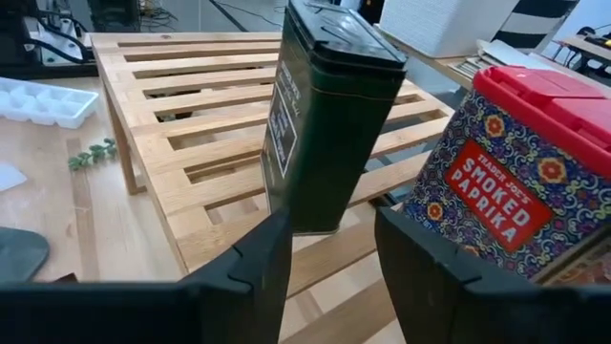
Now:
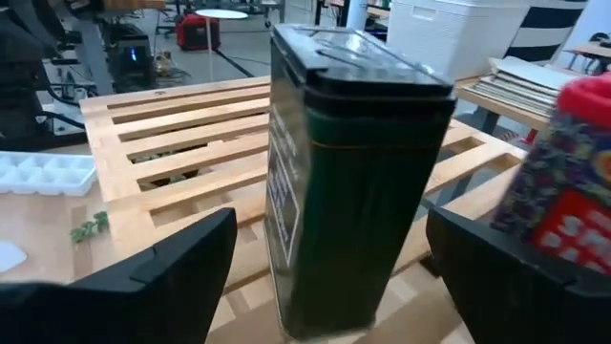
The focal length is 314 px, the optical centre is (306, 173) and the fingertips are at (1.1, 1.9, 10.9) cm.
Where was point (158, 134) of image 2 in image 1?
[167, 75]
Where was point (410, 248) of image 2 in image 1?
[363, 189]
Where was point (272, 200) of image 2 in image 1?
[272, 134]
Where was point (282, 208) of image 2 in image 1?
[281, 139]
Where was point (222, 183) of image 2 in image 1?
[225, 123]
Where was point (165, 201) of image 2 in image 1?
[180, 131]
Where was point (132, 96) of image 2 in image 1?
[139, 37]
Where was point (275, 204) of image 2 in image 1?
[275, 137]
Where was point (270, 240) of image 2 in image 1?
[266, 167]
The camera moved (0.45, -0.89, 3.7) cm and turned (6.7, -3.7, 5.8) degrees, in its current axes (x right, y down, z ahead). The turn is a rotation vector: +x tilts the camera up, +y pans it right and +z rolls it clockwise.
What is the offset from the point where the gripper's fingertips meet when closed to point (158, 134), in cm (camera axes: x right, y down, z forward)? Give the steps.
In image 1: (167, 75)
Lens distortion: small
With the camera's turn undone = (167, 75) rotated by (-6.7, 3.7, -5.8) degrees = (187, 129)
Parallax in x = 187 − 158 = 29 px
Pixels from centre = 187 − 306 = -119 px
Depth = (focal length × move right − pixels from centre × move ahead) ÷ parallax = (314 × 0.45 − (-119) × 3.7) ÷ 29 = (141.3 − (-440.3)) ÷ 29 = 581.6 ÷ 29 = 20.1 cm
Right of the camera = (x − centre x) × depth ÷ focal length = (158 − 306) × 20.1 ÷ 314 = -9.5 cm
Down from the camera = (y − centre y) × depth ÷ focal length = (134 − 173) × 20.1 ÷ 314 = -2.5 cm
Offset = (right, down, depth) − fingertips = (-9.5, -2.5, 20.1) − (1.1, 1.9, 10.9) = (-10.6, -4.4, 9.2) cm
Between the fingers? no
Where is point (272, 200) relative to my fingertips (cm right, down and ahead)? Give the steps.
In image 1: (272, 134)
Lens distortion: small
With the camera's turn undone = (272, 134) rotated by (-6.7, 3.7, -5.8) degrees = (291, 174)
Parallax in y = 174 − 200 = -26 px
Pixels from centre = 174 − 173 = 1 px
Depth = (focal length × move down − pixels from centre × move ahead) ÷ parallax = (314 × (-0.89) − 1 × 3.7) ÷ (-26) = (-279.46 − 3.7) ÷ (-26) = -283.16 ÷ (-26) = 10.9 cm
Right of the camera = (x − centre x) × depth ÷ focal length = (272 − 306) × 10.9 ÷ 314 = -1.2 cm
Down from the camera = (y − centre y) × depth ÷ focal length = (200 − 173) × 10.9 ÷ 314 = 0.9 cm
Offset = (right, down, depth) − fingertips = (-1.2, 0.9, 10.9) − (1.1, 1.9, 10.9) = (-2.3, -1.0, 0.0) cm
Between the fingers? maybe
